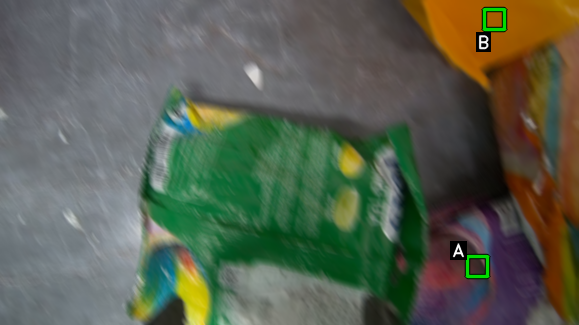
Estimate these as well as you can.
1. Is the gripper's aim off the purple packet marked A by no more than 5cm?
no
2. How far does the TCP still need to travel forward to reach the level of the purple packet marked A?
~1.6cm
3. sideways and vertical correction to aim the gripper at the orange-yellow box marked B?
8.0cm right and 10.0cm up
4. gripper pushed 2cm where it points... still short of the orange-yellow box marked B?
yes
